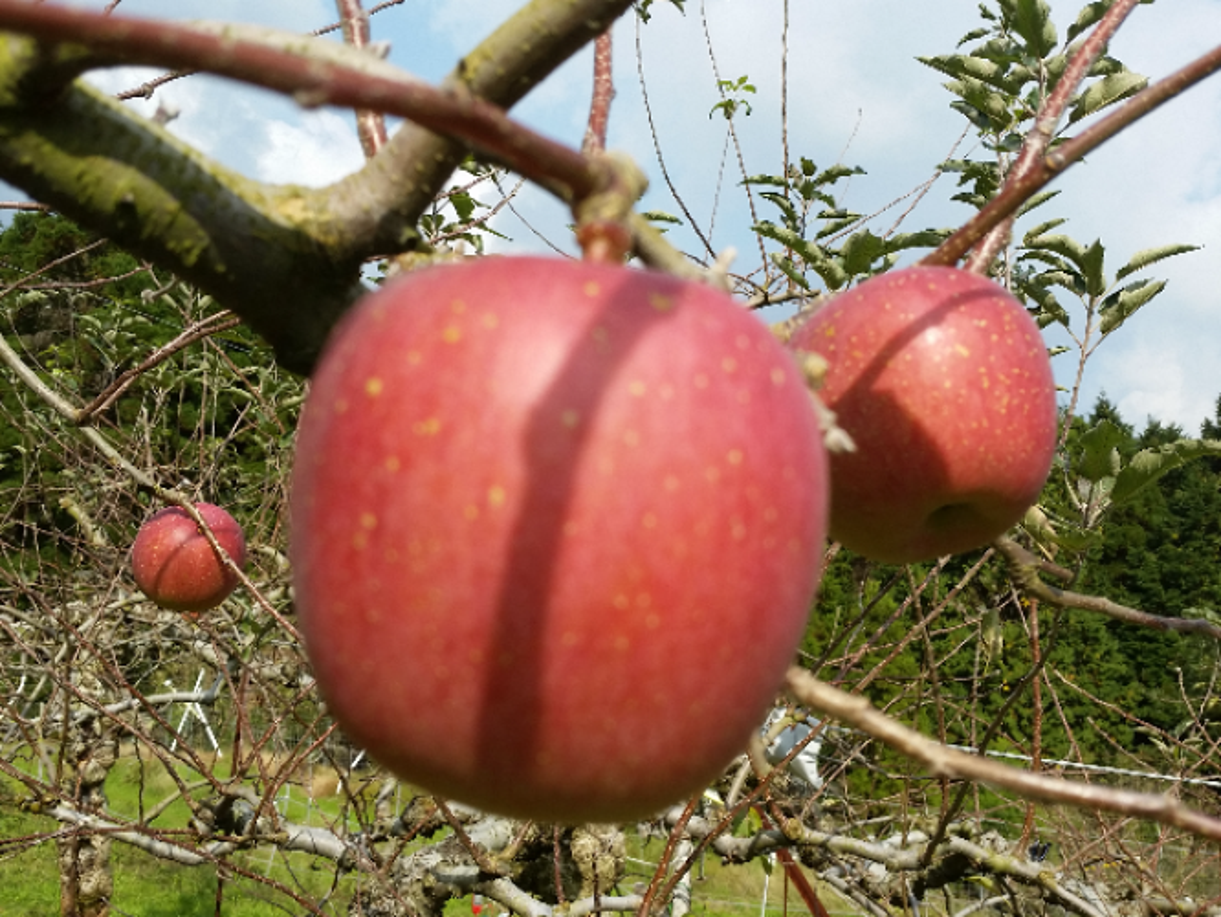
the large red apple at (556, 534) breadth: 8.3 centimetres
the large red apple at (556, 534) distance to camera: 20.9 centimetres
